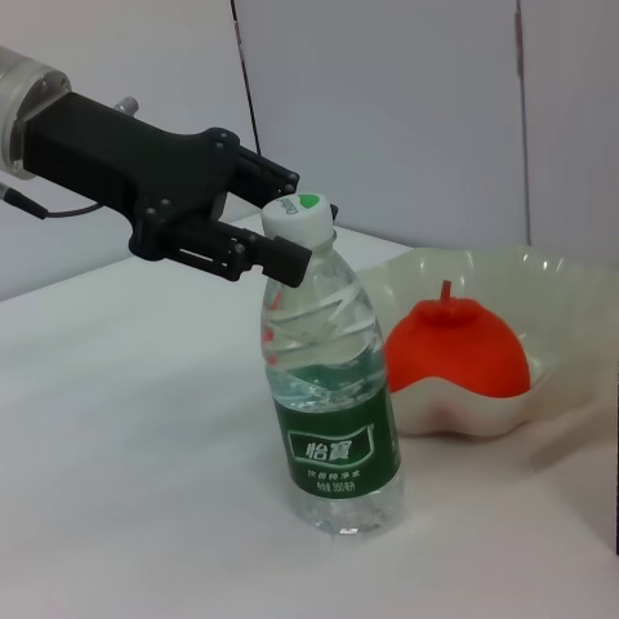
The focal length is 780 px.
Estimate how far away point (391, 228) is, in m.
0.811
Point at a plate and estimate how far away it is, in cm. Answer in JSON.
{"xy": [529, 277], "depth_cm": 56.5}
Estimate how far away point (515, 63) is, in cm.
61.1
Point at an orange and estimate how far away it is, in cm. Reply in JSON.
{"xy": [457, 355], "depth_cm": 46.2}
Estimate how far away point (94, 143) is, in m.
0.358
